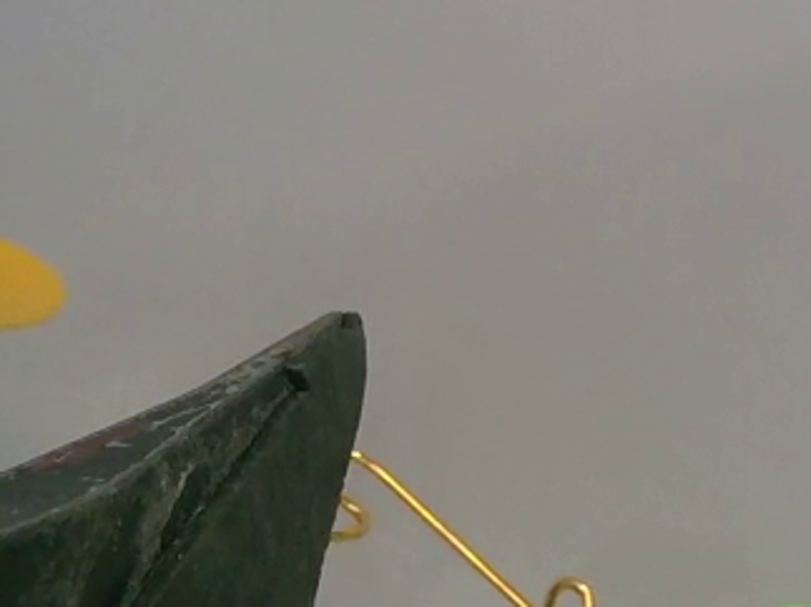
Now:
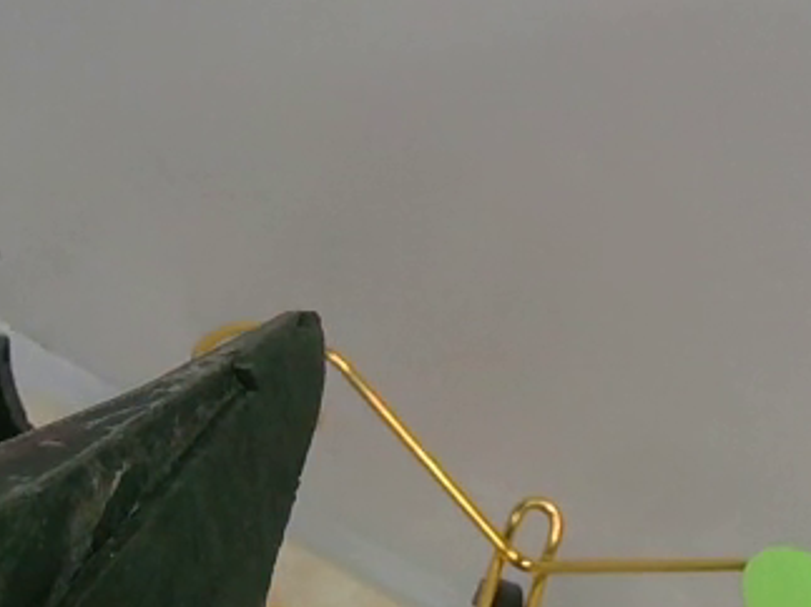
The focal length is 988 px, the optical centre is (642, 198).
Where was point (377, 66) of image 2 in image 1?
[366, 192]
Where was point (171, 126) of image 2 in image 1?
[165, 261]
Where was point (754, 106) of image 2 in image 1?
[719, 205]
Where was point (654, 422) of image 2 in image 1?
[644, 508]
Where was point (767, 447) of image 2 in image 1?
[753, 522]
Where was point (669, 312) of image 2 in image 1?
[652, 401]
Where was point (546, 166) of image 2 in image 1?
[529, 274]
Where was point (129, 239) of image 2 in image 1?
[122, 374]
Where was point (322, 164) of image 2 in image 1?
[315, 287]
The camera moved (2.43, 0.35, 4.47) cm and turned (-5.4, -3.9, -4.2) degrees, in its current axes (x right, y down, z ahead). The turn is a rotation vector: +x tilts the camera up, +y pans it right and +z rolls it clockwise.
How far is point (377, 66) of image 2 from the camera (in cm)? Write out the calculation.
In image 1: (366, 192)
Lens distortion: small
Corrected for the turn = (366, 192) rotated by (5.4, 3.9, 4.2) degrees = (440, 82)
Shift in x = 440 - 377 = 63 px
Pixels from centre = 440 - 642 = -202 px
Depth = (focal length * move right - pixels from centre * move ahead) / shift = (988 * 2.43 - (-202) * 4.47) / 63 = (2400.84 - (-902.94)) / 63 = 3303.78 / 63 = 52.4 cm
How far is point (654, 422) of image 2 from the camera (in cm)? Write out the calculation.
In image 1: (644, 508)
Lens distortion: small
Corrected for the turn = (644, 508) rotated by (5.4, 3.9, 4.2) degrees = (692, 411)
Shift in x = 692 - 654 = 38 px
Pixels from centre = 692 - 642 = 50 px
Depth = (focal length * move right - pixels from centre * move ahead) / shift = (988 * 2.43 - 50 * 4.47) / 38 = (2400.84 - 223.5) / 38 = 2177.34 / 38 = 57.3 cm
